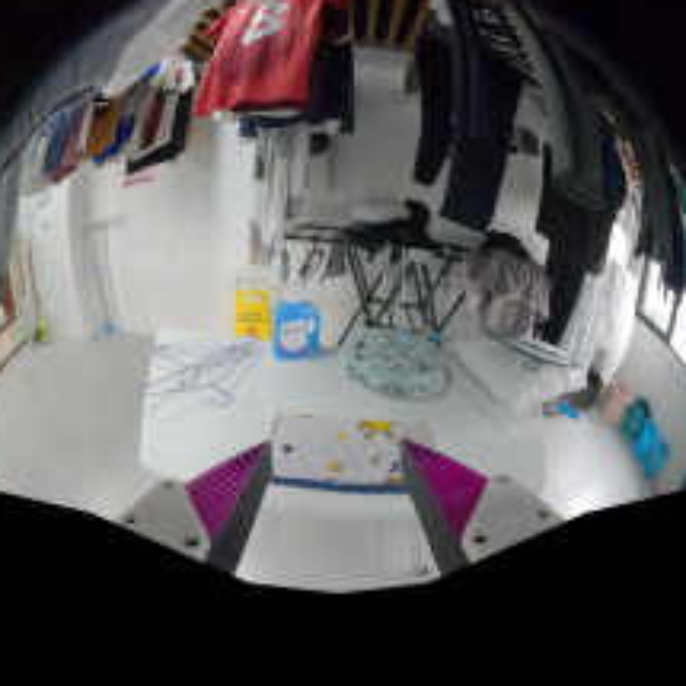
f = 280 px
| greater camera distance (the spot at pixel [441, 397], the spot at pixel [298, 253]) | spot at pixel [298, 253] |
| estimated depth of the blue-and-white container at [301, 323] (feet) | 2.7 |
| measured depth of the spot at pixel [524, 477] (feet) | 1.6 |
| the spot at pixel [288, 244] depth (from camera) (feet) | 4.6 |
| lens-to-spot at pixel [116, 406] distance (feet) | 4.6 |
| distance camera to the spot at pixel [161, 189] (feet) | 5.0 |
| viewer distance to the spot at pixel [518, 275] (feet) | 4.0 |
